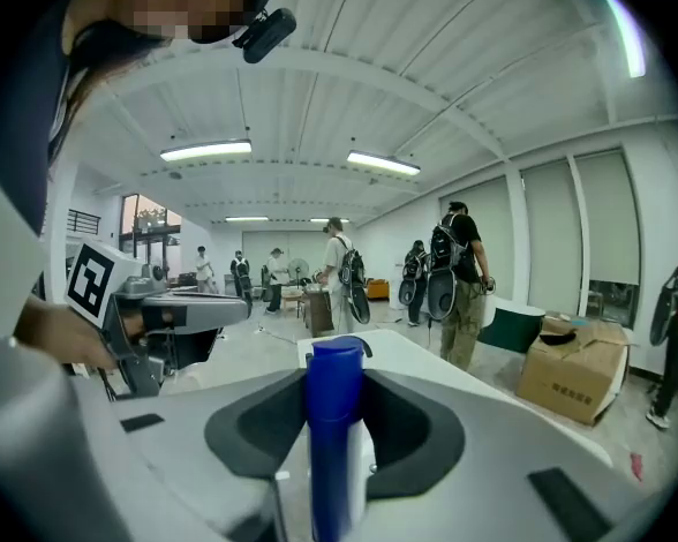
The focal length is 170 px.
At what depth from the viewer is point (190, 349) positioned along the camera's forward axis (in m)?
0.155

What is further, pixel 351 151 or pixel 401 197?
pixel 401 197

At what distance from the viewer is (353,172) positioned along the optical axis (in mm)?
3258

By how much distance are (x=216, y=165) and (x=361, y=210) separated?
4.172m

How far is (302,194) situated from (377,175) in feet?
6.343

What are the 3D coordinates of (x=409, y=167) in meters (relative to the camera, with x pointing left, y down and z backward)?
(-1.130, -1.656, -2.484)

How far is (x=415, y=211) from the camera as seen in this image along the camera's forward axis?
4.329 meters

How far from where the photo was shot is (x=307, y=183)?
3701 millimetres

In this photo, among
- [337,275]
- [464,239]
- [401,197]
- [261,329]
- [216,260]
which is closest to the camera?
[464,239]

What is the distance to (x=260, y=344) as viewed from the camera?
8.068ft

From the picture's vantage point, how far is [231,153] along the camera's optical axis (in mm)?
2283

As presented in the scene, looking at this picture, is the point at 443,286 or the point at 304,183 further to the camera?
the point at 304,183

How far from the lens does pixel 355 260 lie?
202.4cm

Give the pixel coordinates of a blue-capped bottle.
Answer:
(334, 446)

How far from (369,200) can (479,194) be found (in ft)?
9.446

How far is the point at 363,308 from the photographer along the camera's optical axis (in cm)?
211.5

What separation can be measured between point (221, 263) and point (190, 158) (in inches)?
169.47

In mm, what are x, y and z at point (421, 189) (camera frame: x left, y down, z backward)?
(-1955, -1948, -3770)
